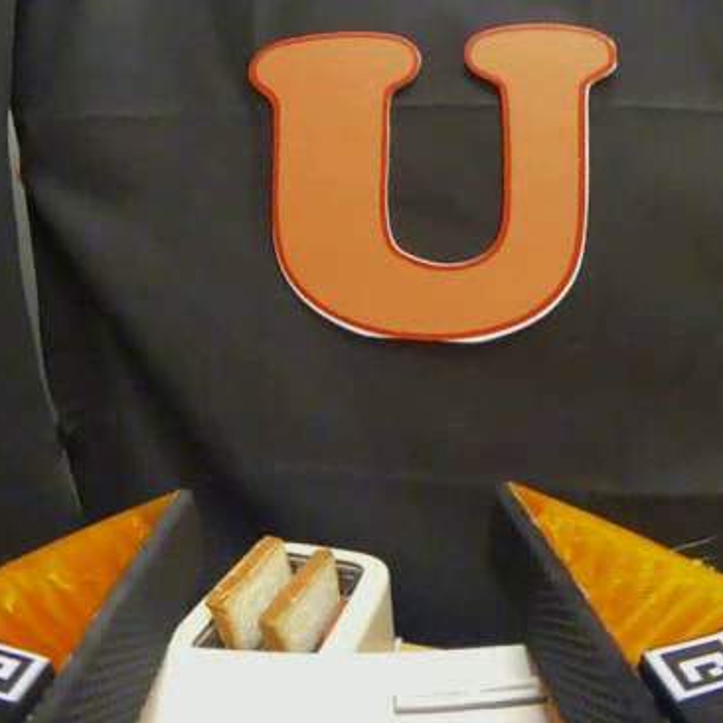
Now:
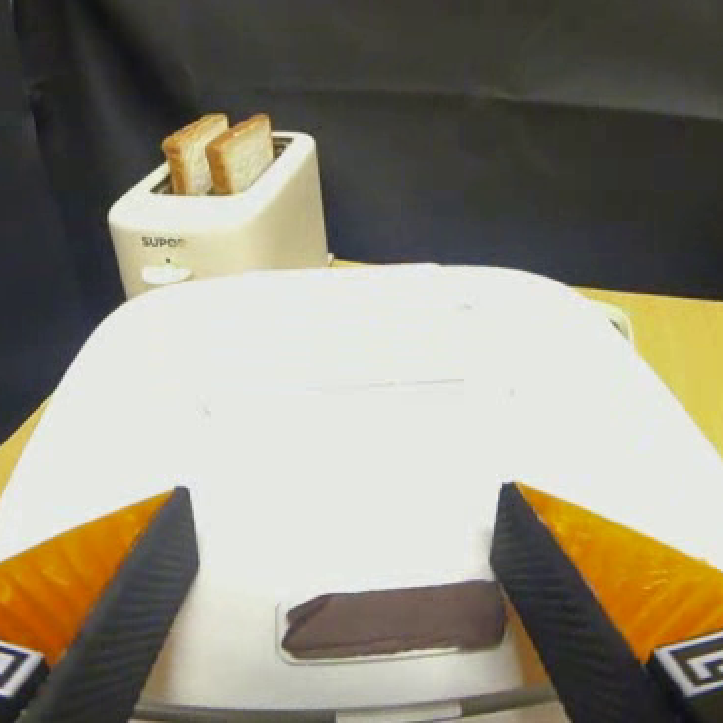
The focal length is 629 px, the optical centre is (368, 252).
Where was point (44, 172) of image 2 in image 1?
[80, 509]
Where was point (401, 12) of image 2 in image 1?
[497, 394]
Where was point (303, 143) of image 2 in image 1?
[374, 573]
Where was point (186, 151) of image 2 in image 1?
[233, 623]
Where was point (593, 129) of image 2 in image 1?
[714, 513]
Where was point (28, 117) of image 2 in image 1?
[58, 448]
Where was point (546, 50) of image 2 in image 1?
[670, 433]
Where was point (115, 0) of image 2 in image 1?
[154, 339]
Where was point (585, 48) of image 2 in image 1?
[715, 426]
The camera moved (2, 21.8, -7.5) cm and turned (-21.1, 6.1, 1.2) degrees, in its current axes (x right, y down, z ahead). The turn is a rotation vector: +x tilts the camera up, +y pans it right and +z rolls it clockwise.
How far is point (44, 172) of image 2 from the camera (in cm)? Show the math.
In image 1: (80, 509)
Lens distortion: too large to triangulate
Estimated depth ≈ 73.2 cm
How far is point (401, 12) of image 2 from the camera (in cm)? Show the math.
In image 1: (497, 394)
Lens distortion: too large to triangulate
Estimated depth ≈ 60.5 cm
